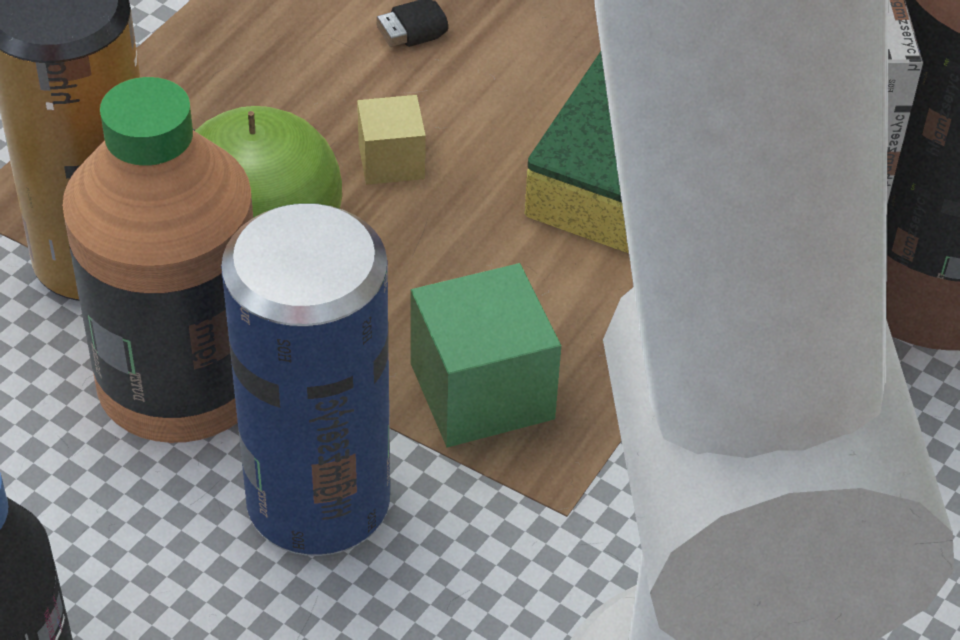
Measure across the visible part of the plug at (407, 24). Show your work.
True span ≈ 3.0 cm
Edges: (381, 32), (444, 14)
Span in pixels = √((444 - 381)² + (32 - 14)²) = 66 px
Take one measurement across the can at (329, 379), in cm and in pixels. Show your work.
True span ≈ 5.2 cm
Edges: (233, 380), (388, 379)
Span in pixels = √((388 - 233)² + (380 - 379)²) = 155 px
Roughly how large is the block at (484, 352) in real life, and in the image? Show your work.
True span ≈ 6.1 cm
Edges: (465, 276), (505, 431)
Span in pixels = √((505 - 465)² + (431 - 276)²) = 160 px
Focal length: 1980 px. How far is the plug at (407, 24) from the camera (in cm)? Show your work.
Distance = focal length · true span / span in pixels = 1980 · 3.0 / 66 = 90.0 cm
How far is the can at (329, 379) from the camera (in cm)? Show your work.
Distance = focal length · true span / span in pixels = 1980 · 5.2 / 155 = 66.4 cm
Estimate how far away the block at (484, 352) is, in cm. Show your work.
Distance = focal length · true span / span in pixels = 1980 · 6.1 / 160 = 75.5 cm
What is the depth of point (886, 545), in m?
0.505
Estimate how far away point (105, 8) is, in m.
0.710
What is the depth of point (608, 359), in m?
0.561
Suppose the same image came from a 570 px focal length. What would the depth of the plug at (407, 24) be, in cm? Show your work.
Distance = focal length · true span / span in pixels = 570 · 3.0 / 66 = 25.9 cm
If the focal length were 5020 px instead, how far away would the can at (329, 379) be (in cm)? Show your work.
Distance = focal length · true span / span in pixels = 5020 · 5.2 / 155 = 168.4 cm
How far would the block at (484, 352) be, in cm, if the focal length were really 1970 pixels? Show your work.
Distance = focal length · true span / span in pixels = 1970 · 6.1 / 160 = 75.1 cm
